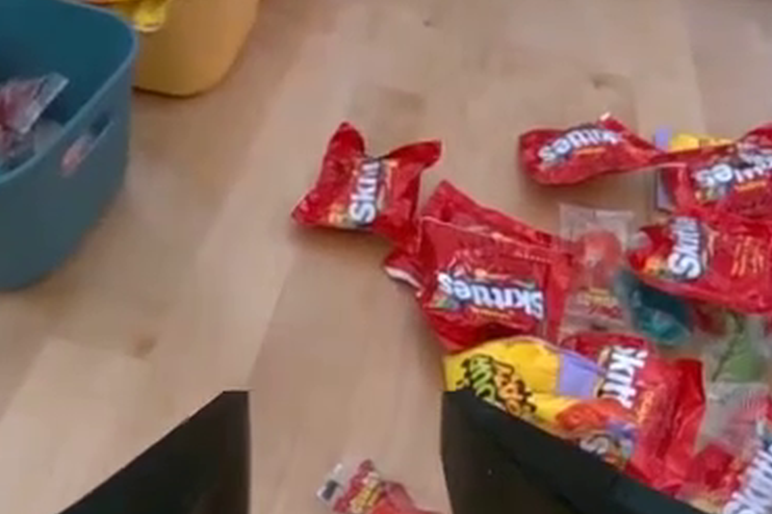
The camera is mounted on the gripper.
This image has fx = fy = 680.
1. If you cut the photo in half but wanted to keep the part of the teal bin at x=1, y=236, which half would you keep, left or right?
Left.
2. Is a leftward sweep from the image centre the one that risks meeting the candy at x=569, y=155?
No.
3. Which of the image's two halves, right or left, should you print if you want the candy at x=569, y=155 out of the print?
Left.
